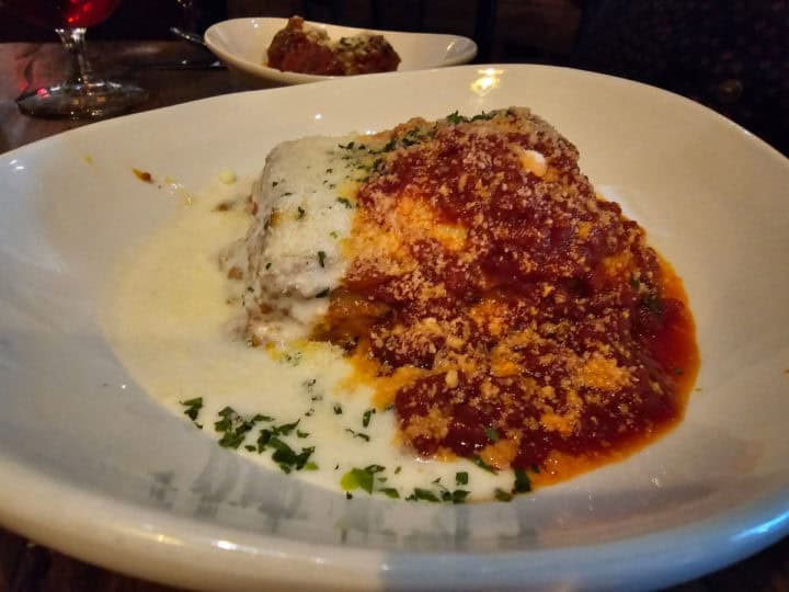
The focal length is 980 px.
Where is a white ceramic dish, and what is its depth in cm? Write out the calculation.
Position in the image: (262, 31)
Opposite edges: (207, 44), (475, 50)
Span in pixels = √((475 − 207)² + (50 − 44)²) = 268 px
True span ≈ 16.3 cm
Distance from the camera = focal length × true span / span in pixels = 980 × 16.3 / 268 = 59.6 cm
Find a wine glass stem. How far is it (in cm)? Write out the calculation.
Position in the image: (76, 54)
Opposite edges: (70, 29), (83, 83)
Span in pixels = √((83 − 70)² + (83 − 29)²) = 56 px
True span ≈ 3.2 cm
Distance from the camera = focal length × true span / span in pixels = 980 × 3.2 / 56 = 56.0 cm
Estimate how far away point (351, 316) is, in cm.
36.8
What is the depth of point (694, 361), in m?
0.358
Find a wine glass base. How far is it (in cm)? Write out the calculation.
Position in the image: (81, 100)
Opposite edges: (16, 104), (147, 95)
Span in pixels = √((147 − 16)² + (104 − 95)²) = 131 px
True span ≈ 7.2 cm
Distance from the camera = focal length × true span / span in pixels = 980 × 7.2 / 131 = 53.9 cm
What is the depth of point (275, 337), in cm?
36.6
